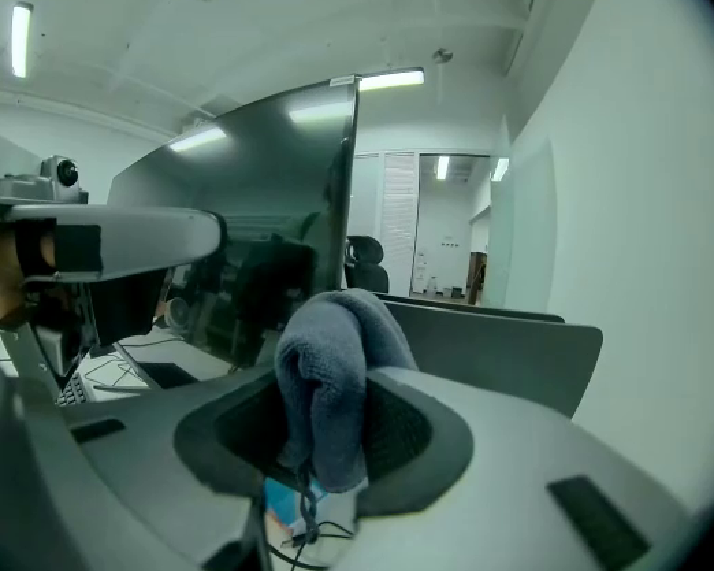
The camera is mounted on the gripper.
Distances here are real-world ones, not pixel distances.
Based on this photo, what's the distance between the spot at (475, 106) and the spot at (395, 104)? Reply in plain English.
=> About 1.047m.
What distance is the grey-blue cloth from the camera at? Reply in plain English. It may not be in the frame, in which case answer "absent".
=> I'd say 0.075m.
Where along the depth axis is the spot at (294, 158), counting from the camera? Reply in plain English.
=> Roughly 0.140m.
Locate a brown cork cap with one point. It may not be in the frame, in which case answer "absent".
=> absent
